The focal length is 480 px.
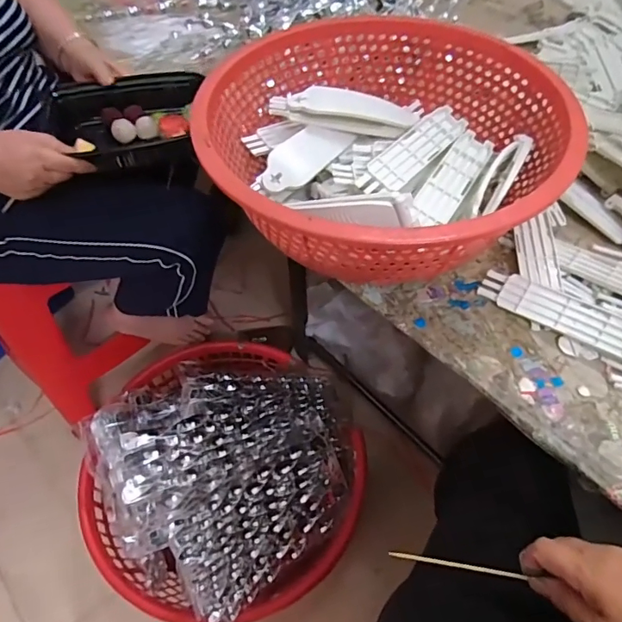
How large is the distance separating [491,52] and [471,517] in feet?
1.765

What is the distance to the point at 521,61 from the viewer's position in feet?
1.803

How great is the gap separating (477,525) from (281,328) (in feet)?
2.700

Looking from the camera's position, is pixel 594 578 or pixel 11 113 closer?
pixel 594 578

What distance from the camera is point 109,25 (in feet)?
3.157

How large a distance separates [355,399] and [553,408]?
0.711 m

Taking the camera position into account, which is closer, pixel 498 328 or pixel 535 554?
pixel 535 554

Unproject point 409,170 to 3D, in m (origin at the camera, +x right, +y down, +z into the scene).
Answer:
(0.100, -0.143, 0.491)

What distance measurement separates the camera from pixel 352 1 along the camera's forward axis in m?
0.815

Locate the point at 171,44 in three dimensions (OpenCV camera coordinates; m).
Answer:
(-0.259, -0.495, 0.900)

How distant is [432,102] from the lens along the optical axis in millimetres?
652

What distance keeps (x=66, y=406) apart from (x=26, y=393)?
28.1 cm

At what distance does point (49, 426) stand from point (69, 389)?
0.856ft

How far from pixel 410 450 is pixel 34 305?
79.4 centimetres

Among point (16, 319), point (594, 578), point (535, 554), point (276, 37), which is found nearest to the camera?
point (594, 578)

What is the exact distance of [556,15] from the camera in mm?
919

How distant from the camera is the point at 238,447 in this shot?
838 millimetres

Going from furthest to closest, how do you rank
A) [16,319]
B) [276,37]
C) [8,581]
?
[8,581] > [16,319] > [276,37]

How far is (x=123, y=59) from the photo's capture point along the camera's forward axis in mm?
871

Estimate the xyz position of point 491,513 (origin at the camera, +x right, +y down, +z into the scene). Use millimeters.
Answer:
(197, 221, 529)

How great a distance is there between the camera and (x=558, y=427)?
0.436 meters

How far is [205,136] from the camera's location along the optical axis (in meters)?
0.467
